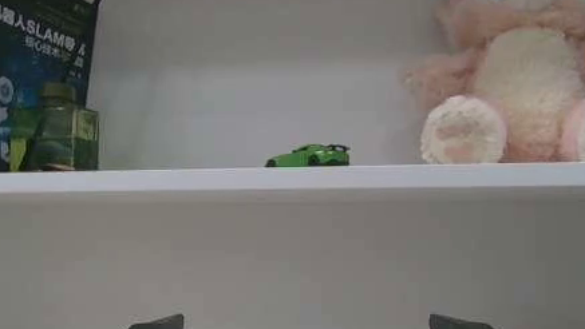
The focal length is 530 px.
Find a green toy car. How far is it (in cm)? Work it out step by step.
Pixel: (309, 154)
Edge pixels: (272, 157), (348, 154)
Size in the image = sqrt((348 - 272)^2 + (157 - 154)^2) = 76 px
Real size ≈ 7.1 cm
Distance from the camera = focal length * real size / size in the image = 530 * 7.1 / 76 = 49.5 cm
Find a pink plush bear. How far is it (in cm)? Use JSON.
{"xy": [548, 63], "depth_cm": 49.5}
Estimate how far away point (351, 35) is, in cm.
66.0
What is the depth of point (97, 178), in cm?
45.8
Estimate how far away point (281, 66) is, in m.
0.675
